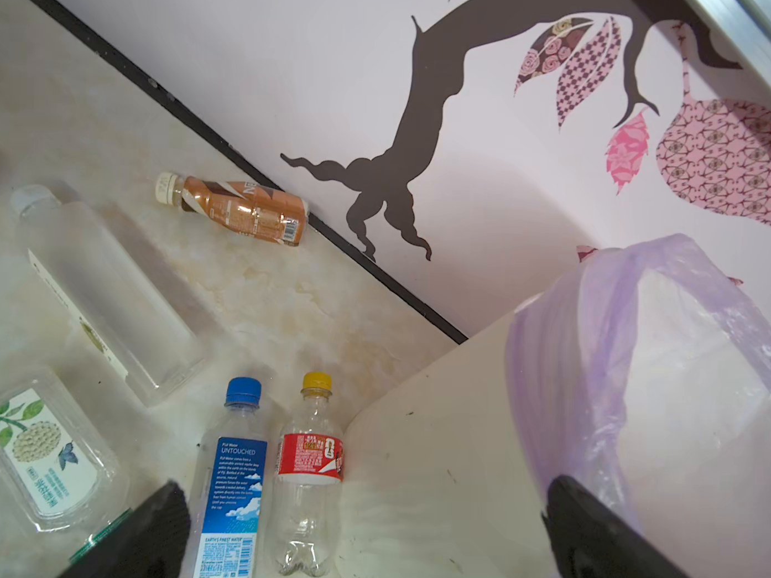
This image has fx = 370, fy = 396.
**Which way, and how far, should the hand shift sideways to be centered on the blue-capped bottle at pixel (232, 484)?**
That's 10.1 centimetres to the left.

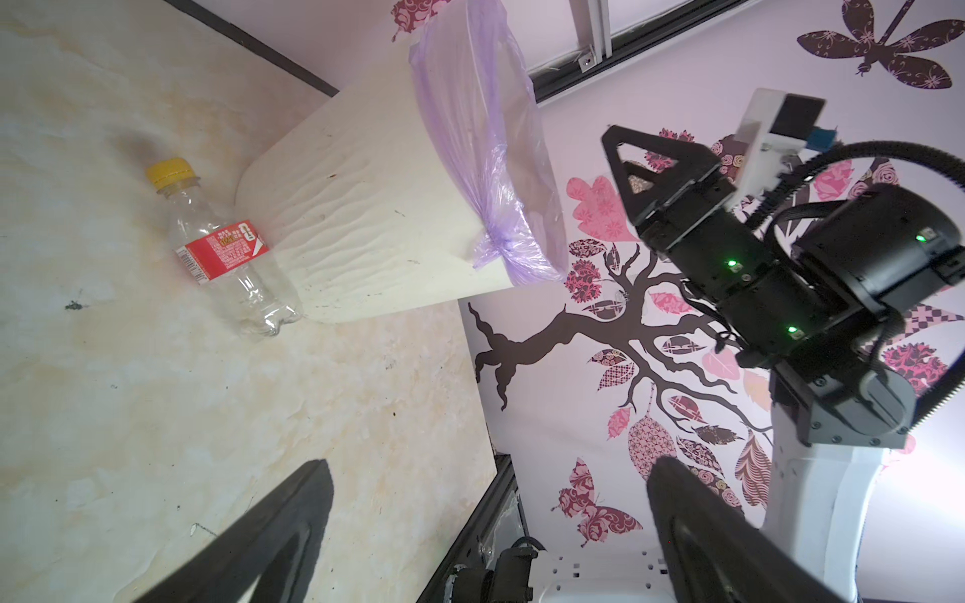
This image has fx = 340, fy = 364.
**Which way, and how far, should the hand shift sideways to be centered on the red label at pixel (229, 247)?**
That's 21.7 centimetres to the left.

